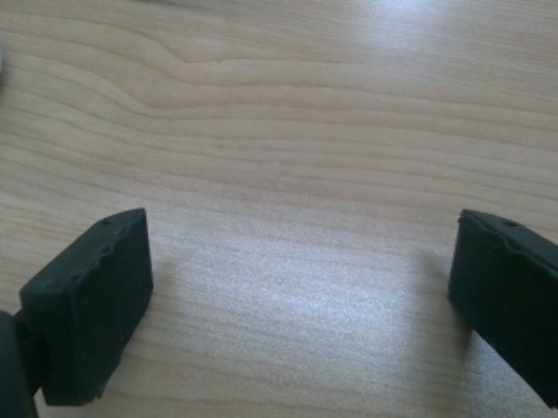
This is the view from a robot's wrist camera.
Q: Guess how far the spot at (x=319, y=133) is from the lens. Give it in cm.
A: 13.0 cm
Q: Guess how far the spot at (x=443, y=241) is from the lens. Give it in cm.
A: 11.3 cm
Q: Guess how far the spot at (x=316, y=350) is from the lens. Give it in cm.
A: 9.8 cm
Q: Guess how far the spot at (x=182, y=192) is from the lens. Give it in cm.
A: 11.8 cm
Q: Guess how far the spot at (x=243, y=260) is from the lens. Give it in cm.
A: 10.9 cm
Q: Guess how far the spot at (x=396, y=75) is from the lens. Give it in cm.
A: 14.4 cm
